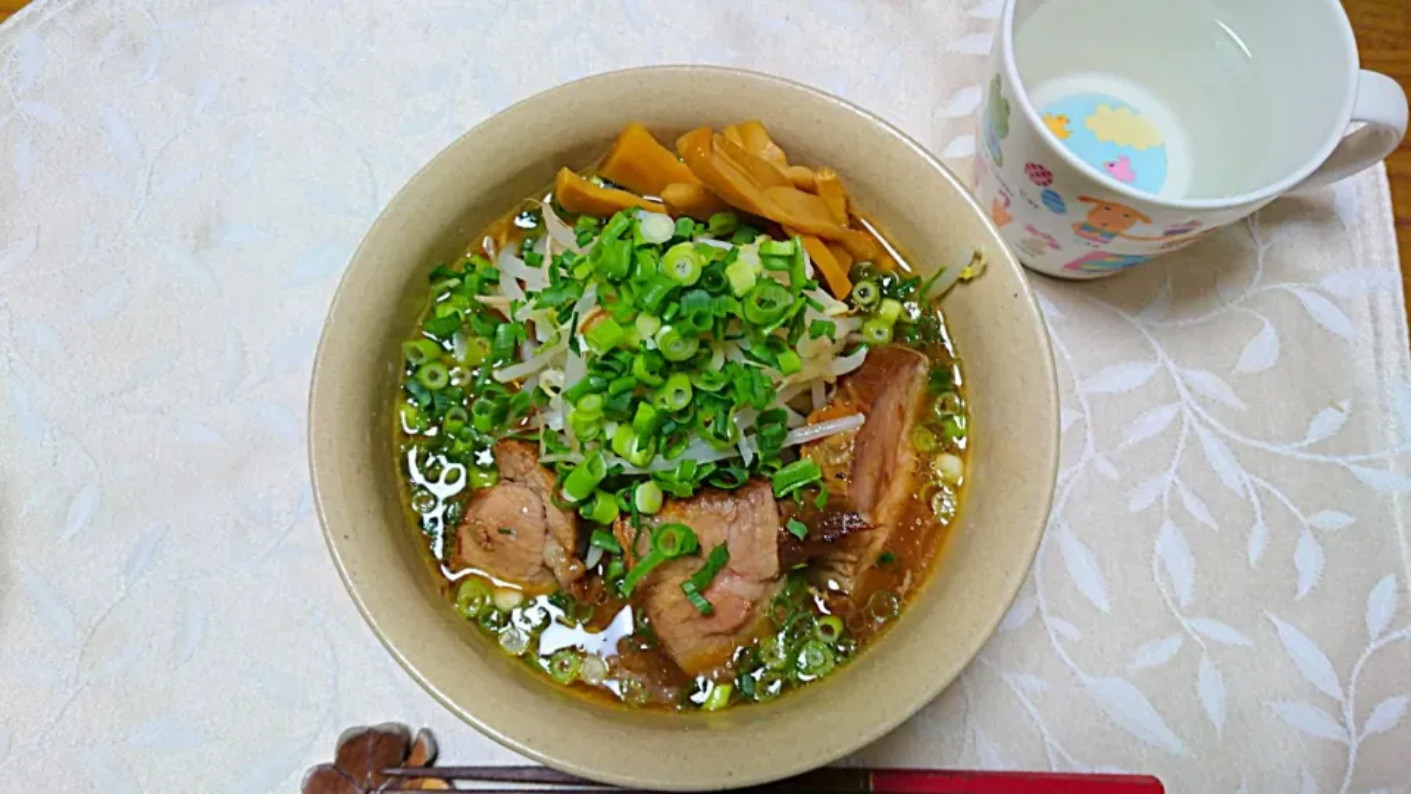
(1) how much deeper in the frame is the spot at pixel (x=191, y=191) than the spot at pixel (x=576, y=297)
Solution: ~83 millimetres.
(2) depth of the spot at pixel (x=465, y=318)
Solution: ~334 millimetres.
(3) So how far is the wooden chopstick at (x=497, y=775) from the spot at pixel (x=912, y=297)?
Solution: ~191 millimetres.
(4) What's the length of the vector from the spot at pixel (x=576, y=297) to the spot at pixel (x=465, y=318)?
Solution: ~41 millimetres.
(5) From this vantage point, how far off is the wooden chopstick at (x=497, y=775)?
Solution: ~338 millimetres.
